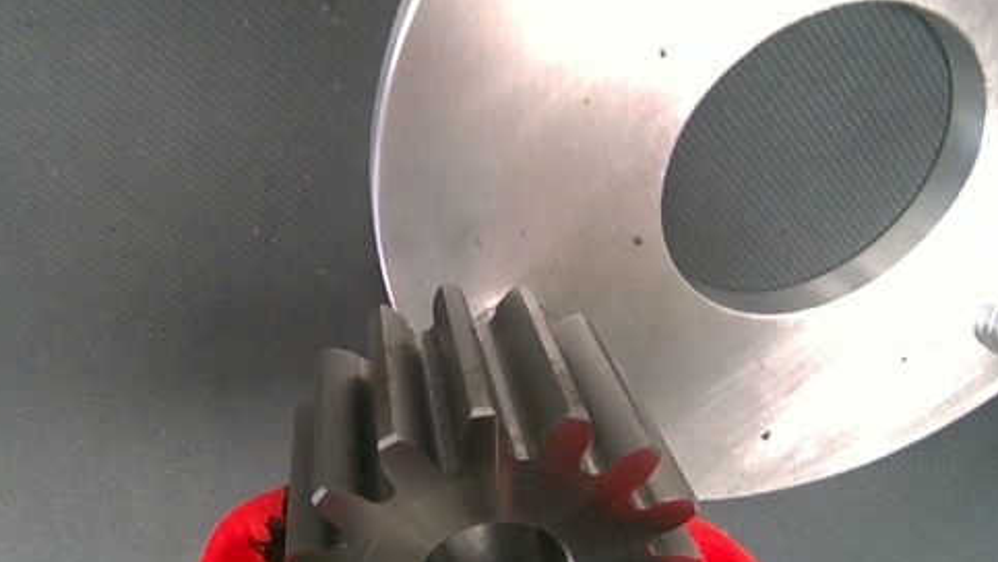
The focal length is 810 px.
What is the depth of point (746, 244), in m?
0.134
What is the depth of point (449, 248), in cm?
12.0
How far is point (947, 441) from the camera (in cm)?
16.7
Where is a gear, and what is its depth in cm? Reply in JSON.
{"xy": [488, 519], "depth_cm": 7.6}
